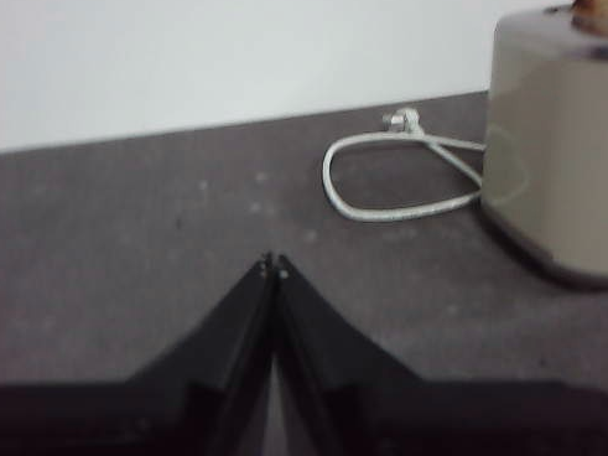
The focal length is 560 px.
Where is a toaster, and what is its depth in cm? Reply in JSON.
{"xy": [573, 160], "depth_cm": 36.8}
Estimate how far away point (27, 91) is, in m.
0.741
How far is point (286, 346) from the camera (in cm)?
10.1
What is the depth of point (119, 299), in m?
0.438
